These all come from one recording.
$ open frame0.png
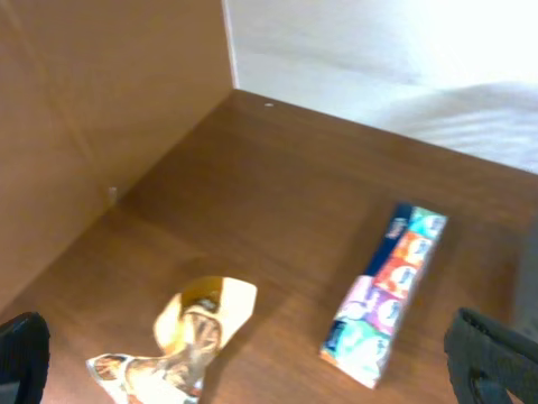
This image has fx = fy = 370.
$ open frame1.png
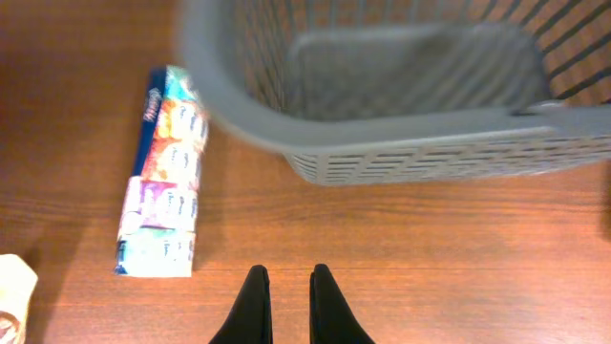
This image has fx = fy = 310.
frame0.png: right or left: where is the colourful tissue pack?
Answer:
Right
